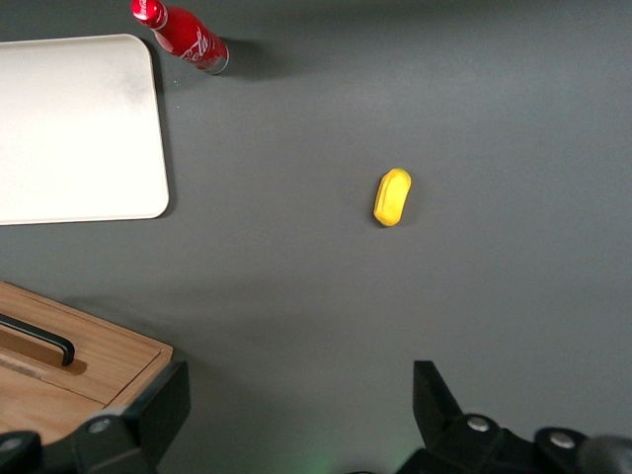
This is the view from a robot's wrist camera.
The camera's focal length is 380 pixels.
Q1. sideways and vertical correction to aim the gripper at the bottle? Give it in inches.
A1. Roughly 5.6 inches left and 9.4 inches up.

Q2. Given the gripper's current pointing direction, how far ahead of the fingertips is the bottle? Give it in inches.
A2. 11.4 inches forward.

